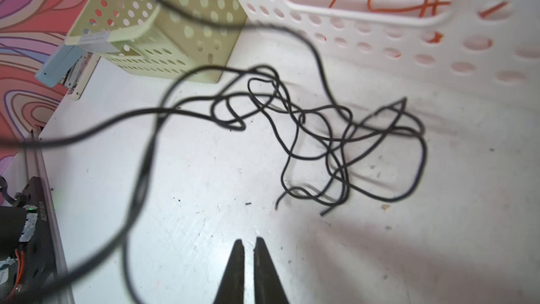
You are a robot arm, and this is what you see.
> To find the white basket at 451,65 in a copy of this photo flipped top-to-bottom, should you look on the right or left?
right
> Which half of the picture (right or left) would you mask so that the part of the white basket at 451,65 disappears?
right
